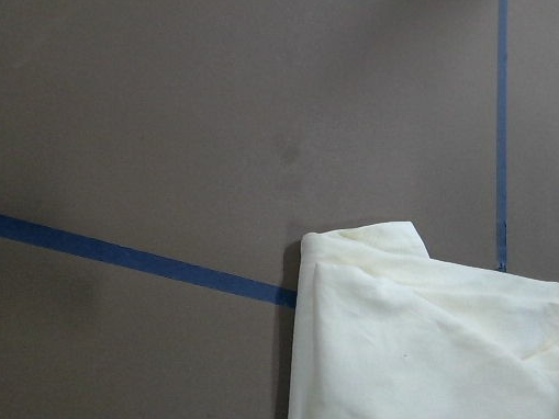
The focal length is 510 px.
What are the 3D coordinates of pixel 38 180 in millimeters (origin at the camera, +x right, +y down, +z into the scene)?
(-116, -14, 240)

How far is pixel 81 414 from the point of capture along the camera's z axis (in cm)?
22.5

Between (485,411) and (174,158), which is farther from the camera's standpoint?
(485,411)

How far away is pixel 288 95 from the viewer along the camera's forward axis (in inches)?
12.53

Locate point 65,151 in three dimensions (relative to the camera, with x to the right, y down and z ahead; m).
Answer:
(-0.106, -0.029, 0.249)

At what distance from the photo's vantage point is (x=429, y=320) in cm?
30.8

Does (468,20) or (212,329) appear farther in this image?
(468,20)

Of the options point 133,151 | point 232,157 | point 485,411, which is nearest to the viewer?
point 133,151

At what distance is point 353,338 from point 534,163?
0.235 metres

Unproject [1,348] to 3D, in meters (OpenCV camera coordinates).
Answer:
(-0.122, 0.061, 0.218)

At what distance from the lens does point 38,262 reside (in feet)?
0.759

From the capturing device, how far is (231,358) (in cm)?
25.9

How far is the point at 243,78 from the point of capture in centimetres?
30.5

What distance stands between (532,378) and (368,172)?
6.64 inches

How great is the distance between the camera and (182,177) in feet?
0.889

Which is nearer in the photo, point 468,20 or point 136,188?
point 136,188

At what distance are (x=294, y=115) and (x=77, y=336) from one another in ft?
0.584

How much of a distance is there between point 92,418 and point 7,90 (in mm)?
162

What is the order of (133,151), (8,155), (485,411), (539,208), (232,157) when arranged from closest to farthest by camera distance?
1. (8,155)
2. (133,151)
3. (232,157)
4. (485,411)
5. (539,208)

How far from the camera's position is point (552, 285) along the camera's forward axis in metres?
0.386

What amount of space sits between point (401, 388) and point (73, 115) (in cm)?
23.1

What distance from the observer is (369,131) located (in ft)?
1.129

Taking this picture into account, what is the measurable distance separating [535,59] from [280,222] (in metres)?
0.301
